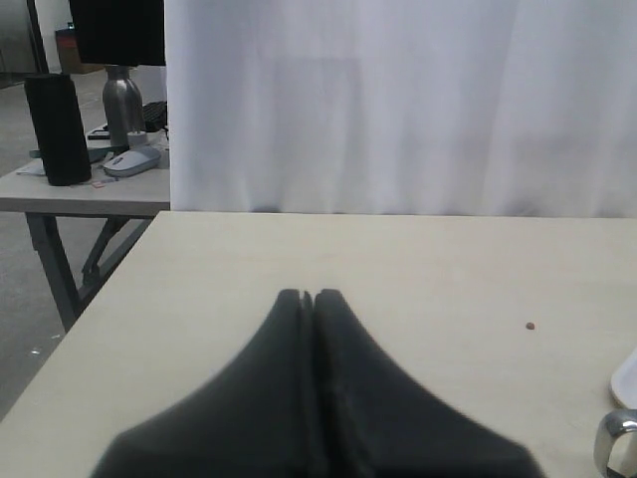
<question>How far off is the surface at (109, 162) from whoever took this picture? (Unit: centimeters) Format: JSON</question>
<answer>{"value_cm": 94.2}</answer>
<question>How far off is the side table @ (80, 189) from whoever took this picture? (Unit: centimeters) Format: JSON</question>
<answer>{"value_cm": 86.8}</answer>
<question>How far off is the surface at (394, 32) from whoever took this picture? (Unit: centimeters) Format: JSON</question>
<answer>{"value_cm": 59.0}</answer>
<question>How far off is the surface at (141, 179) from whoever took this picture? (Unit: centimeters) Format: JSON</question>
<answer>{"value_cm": 91.3}</answer>
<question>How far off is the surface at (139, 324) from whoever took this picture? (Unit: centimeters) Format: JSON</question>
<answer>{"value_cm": 48.4}</answer>
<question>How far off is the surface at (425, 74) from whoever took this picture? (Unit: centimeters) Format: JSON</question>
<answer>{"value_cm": 61.3}</answer>
